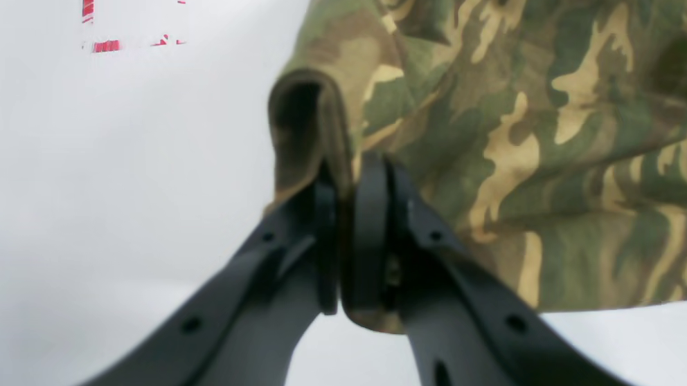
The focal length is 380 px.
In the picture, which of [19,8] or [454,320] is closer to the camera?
[454,320]

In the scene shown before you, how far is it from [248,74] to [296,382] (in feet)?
0.644

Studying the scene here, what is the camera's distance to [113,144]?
271mm

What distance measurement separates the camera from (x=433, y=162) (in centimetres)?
20.2

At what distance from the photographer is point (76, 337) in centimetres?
25.2

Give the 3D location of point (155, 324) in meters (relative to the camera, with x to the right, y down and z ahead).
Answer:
(-0.118, 0.083, 0.240)

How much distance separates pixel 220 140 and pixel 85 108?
0.381 feet

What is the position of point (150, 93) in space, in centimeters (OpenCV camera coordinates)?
(-13.6, -7.0, 27.2)

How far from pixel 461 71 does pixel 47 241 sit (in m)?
0.300

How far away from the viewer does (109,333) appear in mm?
247

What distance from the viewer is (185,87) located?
0.265 m

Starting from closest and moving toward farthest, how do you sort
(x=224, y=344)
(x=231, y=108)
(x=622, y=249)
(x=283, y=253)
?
1. (x=224, y=344)
2. (x=283, y=253)
3. (x=622, y=249)
4. (x=231, y=108)

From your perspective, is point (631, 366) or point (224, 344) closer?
point (224, 344)

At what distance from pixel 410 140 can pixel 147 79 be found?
0.197 metres

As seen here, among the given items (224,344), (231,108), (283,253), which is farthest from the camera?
(231,108)

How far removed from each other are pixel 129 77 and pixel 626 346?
355 millimetres

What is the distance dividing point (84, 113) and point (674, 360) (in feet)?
1.301

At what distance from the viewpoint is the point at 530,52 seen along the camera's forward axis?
21.0 centimetres

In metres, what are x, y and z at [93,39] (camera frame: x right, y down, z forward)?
(-0.190, -0.117, 0.294)

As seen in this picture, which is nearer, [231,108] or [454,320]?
[454,320]

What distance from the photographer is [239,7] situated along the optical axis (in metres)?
0.267

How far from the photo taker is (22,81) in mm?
304

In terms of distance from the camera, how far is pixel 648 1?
20.1 centimetres
